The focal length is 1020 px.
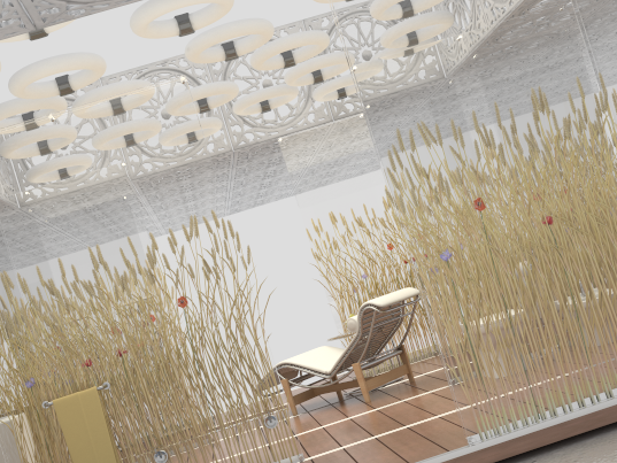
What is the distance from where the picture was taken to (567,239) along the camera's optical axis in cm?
548

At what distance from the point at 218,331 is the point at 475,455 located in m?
1.93

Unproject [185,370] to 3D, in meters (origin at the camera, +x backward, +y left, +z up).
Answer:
(-6.47, 0.79, -0.89)

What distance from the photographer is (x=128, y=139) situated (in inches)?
258

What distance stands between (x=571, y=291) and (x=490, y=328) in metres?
0.49

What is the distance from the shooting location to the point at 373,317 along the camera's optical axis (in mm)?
8234

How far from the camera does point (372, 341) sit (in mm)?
8728

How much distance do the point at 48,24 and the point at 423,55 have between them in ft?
6.54

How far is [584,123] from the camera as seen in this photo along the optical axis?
554 cm

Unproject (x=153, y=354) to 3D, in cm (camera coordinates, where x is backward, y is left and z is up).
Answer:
(-646, 99, -78)

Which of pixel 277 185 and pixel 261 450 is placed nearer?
pixel 261 450

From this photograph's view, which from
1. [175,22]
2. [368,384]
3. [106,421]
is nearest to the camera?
[106,421]

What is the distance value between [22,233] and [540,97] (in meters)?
3.28

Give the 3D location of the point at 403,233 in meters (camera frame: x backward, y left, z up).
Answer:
(-5.41, -0.51, -0.01)

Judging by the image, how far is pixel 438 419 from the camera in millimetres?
6496

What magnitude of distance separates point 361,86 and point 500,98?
752 mm

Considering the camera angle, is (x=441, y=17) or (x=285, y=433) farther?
(x=285, y=433)

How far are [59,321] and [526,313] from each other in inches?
115

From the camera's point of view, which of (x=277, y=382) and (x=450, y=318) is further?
(x=277, y=382)

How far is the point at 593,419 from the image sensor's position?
5.43 m

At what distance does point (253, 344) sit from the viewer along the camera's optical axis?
652cm

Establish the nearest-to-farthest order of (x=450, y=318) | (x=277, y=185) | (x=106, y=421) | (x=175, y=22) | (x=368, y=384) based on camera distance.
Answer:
(x=450, y=318) < (x=106, y=421) < (x=175, y=22) < (x=368, y=384) < (x=277, y=185)

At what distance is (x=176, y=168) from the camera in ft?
21.6
